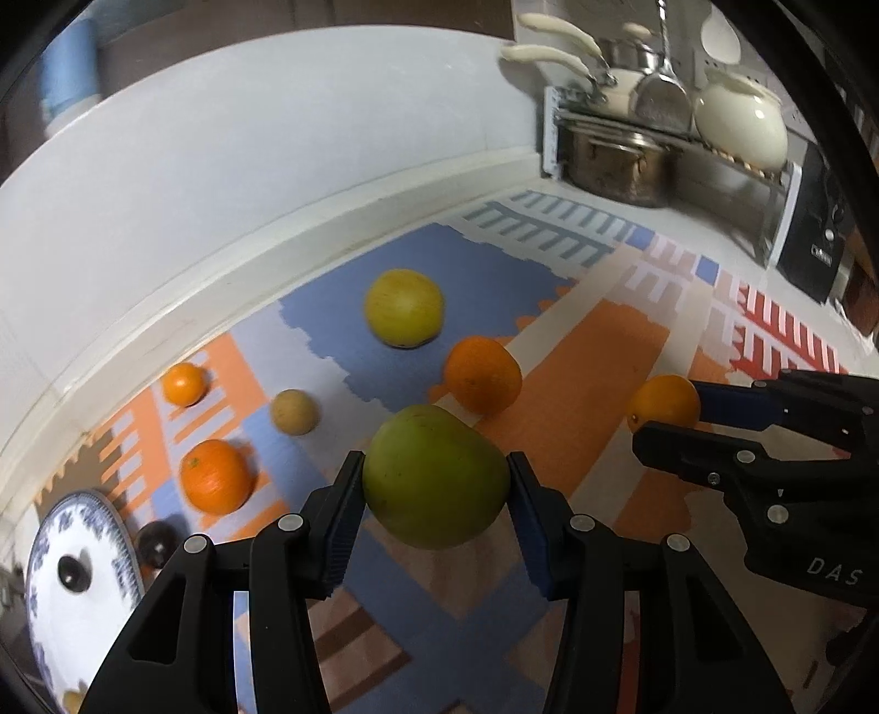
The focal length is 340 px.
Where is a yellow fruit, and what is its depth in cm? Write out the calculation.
Position in the image: (404, 308)
Edge pixels: (363, 309), (445, 309)
Apparent size = 445 - 363 = 82 px
Physical size ≈ 4.9 cm
Depth = focal length · physical size / apparent size = 340 · 4.9 / 82 = 20.3 cm
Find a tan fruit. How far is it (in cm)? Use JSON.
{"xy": [295, 412], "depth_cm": 16.6}
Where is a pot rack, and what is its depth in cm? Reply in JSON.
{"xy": [673, 140], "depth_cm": 28.5}
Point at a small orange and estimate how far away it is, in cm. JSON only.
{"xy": [662, 401], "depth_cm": 11.2}
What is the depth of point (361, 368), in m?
0.208
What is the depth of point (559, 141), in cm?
42.0
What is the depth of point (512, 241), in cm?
31.0
